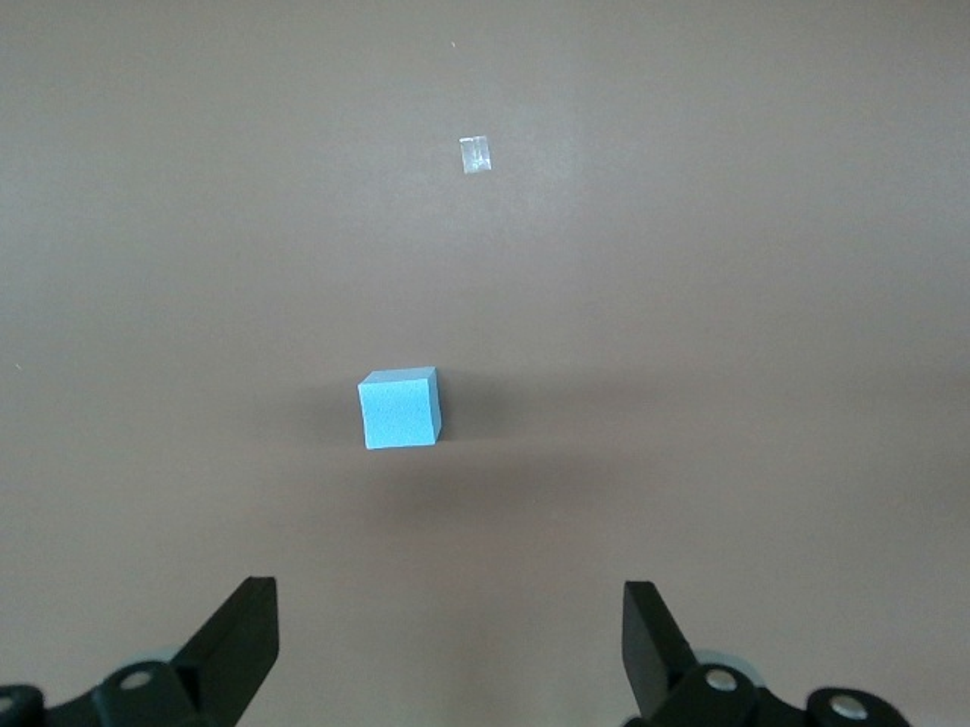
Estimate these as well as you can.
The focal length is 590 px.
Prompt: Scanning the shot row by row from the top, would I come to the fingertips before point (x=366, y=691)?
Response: yes

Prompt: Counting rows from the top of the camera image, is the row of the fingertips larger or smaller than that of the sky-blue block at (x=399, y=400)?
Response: larger

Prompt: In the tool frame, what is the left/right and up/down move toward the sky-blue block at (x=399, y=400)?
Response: 68 mm left, 6 mm up

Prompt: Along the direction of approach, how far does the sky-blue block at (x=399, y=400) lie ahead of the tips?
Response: 343 mm

